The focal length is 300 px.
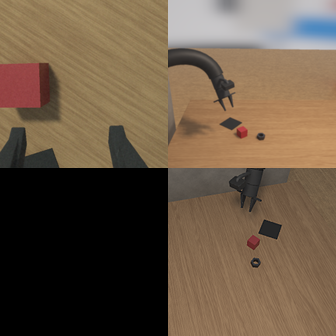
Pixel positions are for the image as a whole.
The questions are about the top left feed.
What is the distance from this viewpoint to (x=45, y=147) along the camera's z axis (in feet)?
1.081

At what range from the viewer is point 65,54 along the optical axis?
31.9cm

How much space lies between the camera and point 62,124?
0.325 m

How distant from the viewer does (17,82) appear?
28.4 centimetres

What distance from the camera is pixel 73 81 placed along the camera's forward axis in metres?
0.321

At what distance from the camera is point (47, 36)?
320 millimetres

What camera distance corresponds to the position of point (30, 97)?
0.283 m

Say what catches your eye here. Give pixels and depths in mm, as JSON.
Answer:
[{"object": "block", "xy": [23, 85], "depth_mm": 283}]

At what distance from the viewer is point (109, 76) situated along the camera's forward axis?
0.317m
